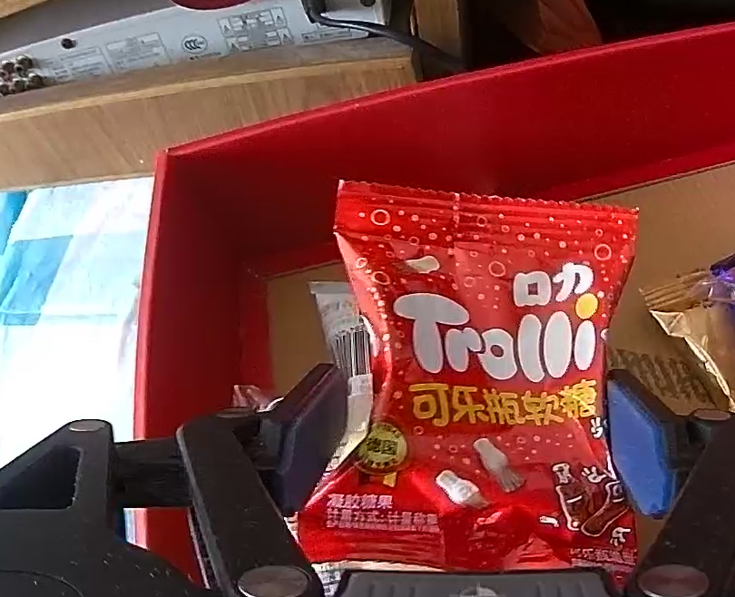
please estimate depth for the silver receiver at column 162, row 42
314 mm.
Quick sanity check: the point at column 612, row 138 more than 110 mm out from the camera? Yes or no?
Yes.
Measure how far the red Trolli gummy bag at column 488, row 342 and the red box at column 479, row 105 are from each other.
113 mm.
